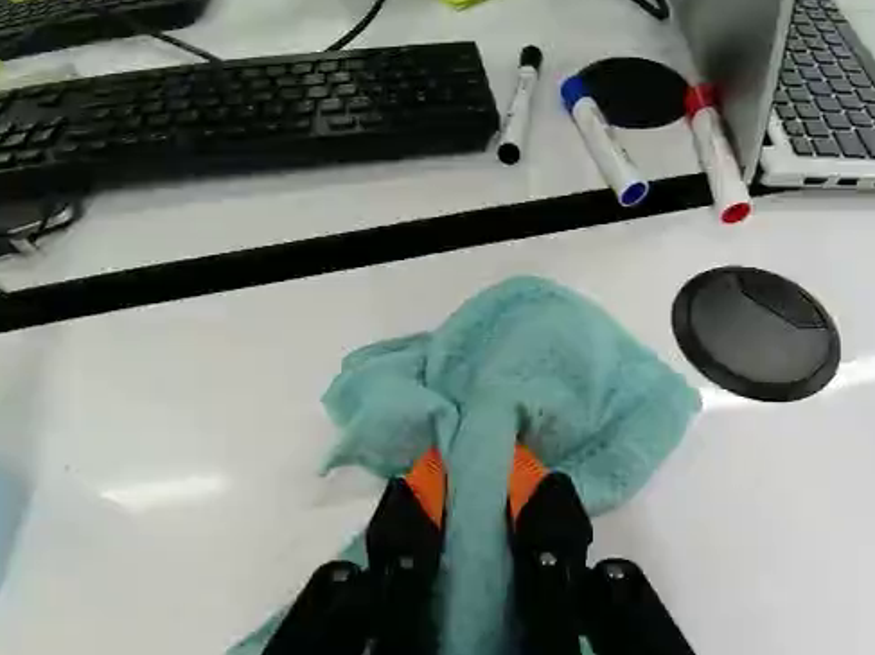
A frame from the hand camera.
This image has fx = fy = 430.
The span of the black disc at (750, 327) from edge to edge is 9 cm.
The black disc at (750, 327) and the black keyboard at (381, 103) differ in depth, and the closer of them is the black disc.
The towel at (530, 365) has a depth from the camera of 18 cm.
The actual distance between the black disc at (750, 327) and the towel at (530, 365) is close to 15 cm.
